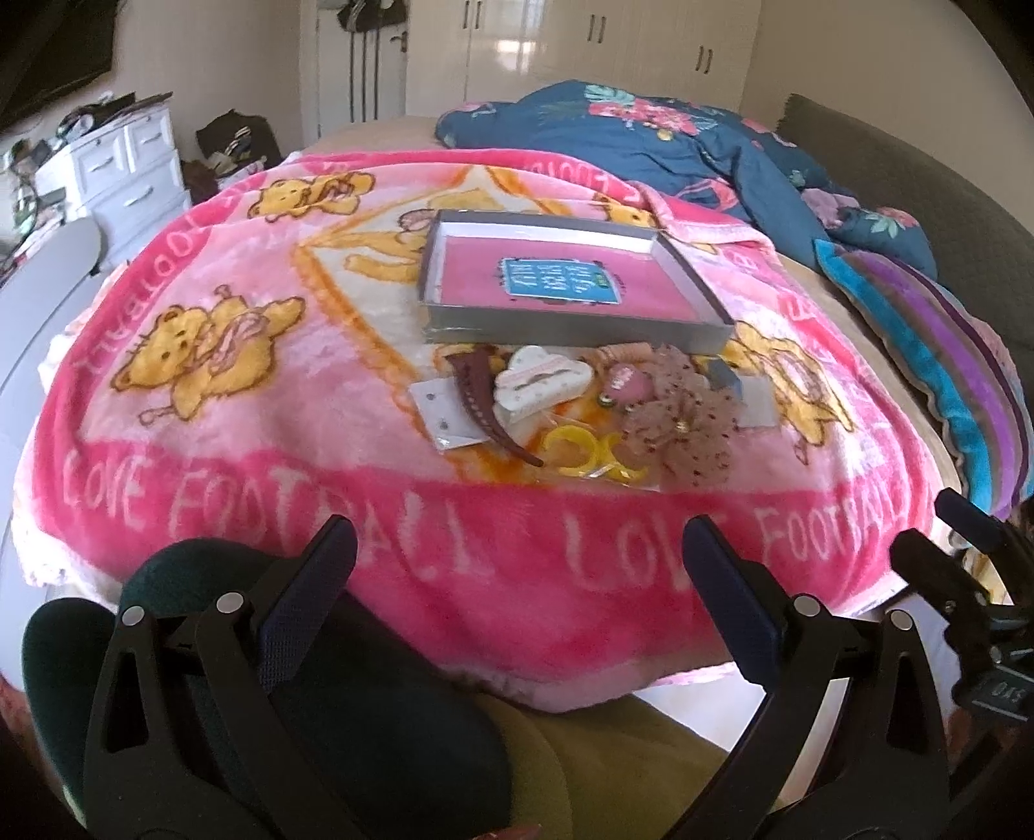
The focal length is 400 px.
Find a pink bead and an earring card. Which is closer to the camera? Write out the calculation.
Pink bead: at (624, 382), depth ≈ 28.8 cm
Earring card: at (446, 420), depth ≈ 26.0 cm
Depths: 26.0 < 28.8
Answer: earring card
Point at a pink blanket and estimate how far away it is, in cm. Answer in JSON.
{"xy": [227, 414], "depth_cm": 24.2}
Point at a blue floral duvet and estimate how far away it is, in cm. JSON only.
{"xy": [647, 136], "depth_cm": 59.1}
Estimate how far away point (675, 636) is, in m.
0.213
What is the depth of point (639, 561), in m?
0.226
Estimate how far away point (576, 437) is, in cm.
26.8
